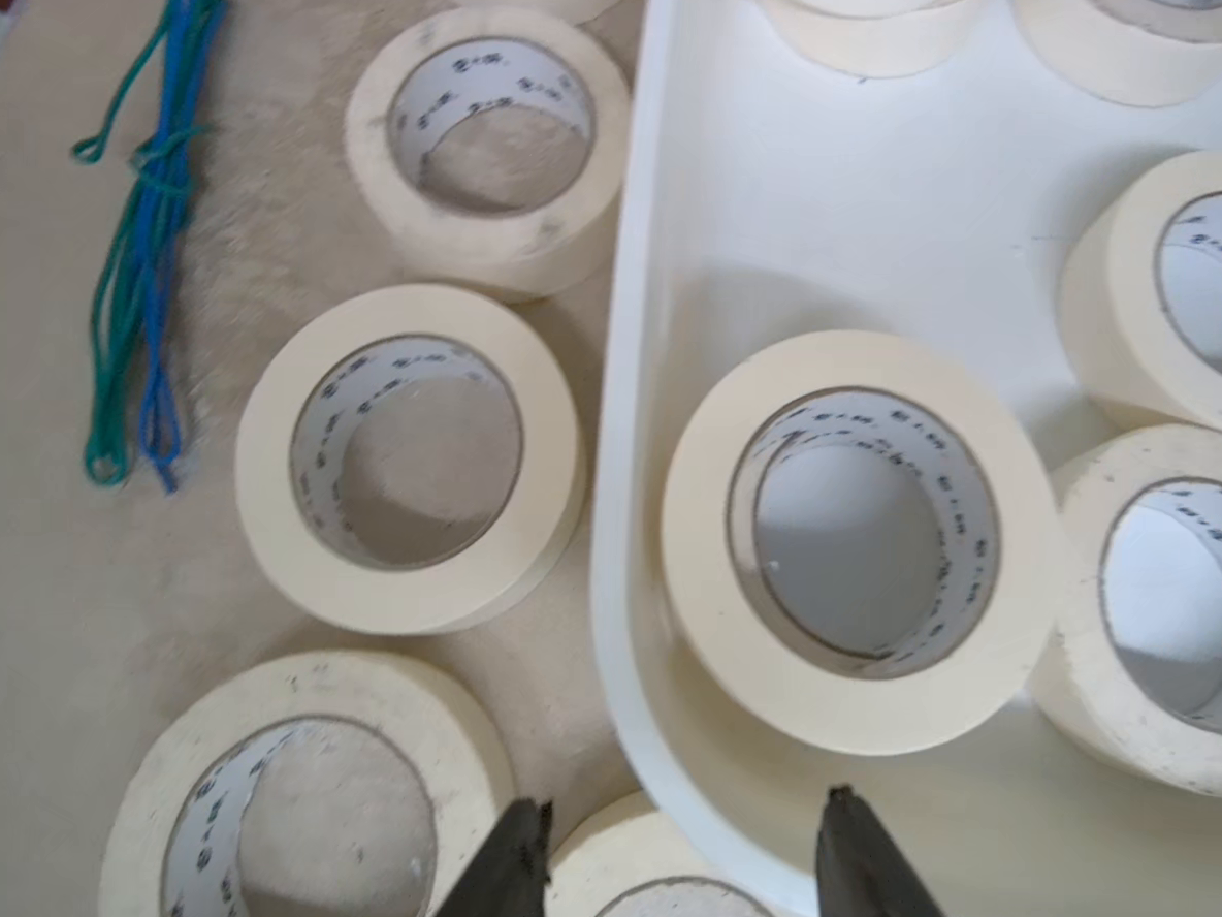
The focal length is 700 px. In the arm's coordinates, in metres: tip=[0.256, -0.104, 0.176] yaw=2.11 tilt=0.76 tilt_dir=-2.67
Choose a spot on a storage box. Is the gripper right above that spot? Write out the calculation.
Storage box: at (889, 191)
Spot straight below the gripper: (674, 765)
Gap right in the image ≈ 0.099 m
Gap up in the image ≈ 0.214 m
Image right, in the arm's axes = (cos(yaw), sin(yaw)) = (cos(2.11), sin(2.11)) = (-0.513, 0.858)
Image up, in the arm's axes = (-sin(yaw), cos(yaw)) = (-0.858, -0.513)
Move = gap right × image right + gap up × image up = 0.099 × (-0.513, 0.858) + 0.214 × (-0.858, -0.513) = (-0.234, -0.025) m
New position = tip + move = (0.256, -0.104) + (-0.234, -0.025) = (0.022, -0.129) m
Distance to move = √((-0.234)² + (-0.025)²) = 0.235 m
Lined up (within 0.02 m)? 0.235 ≥ 0.02, so no
